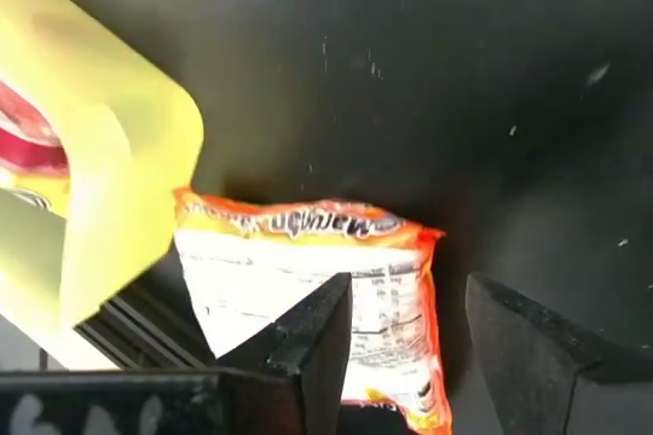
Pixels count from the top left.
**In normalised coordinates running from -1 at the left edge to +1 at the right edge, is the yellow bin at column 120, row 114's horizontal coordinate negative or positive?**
Negative

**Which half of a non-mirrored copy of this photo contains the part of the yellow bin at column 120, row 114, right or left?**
Left

